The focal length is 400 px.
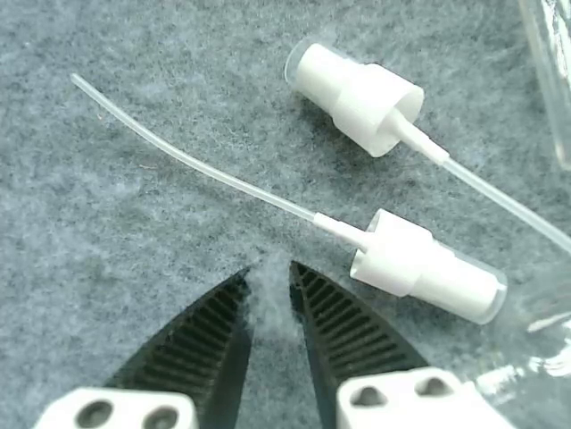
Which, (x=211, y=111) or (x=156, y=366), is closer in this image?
(x=156, y=366)

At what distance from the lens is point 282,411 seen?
0.13 meters

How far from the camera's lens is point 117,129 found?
146 millimetres

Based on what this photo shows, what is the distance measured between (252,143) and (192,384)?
0.281 feet

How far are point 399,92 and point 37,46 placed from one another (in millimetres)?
133

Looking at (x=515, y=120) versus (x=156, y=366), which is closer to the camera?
(x=156, y=366)

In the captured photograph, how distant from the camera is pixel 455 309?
121 millimetres

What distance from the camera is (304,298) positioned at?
0.11 meters

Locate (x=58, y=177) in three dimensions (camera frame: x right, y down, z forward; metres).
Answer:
(-0.082, -0.013, 0.146)

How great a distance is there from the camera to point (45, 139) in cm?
14.7

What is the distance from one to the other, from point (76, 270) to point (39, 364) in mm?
34

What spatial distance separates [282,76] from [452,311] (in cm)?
9.7

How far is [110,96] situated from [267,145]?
0.198 ft

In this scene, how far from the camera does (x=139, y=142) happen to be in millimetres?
145

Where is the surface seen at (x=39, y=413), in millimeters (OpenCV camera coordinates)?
(-85, 68, 138)

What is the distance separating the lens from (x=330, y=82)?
12.5cm

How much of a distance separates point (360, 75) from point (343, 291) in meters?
0.06

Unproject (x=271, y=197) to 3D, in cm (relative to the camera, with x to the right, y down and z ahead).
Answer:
(-0.5, -0.6, 14.0)

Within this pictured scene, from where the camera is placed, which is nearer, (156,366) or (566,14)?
(156,366)

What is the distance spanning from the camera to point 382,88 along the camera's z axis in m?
0.12

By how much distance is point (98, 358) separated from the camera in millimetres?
139
